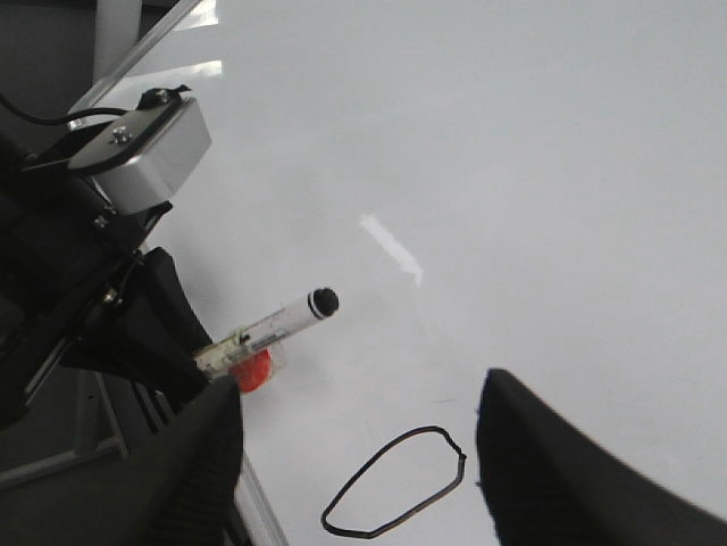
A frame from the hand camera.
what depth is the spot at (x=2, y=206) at 0.231 m.
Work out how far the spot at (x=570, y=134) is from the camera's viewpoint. 0.325 m.
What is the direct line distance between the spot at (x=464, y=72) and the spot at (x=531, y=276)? 0.149 m.
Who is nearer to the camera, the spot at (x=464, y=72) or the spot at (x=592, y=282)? The spot at (x=592, y=282).
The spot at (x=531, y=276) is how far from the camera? 0.315 m.
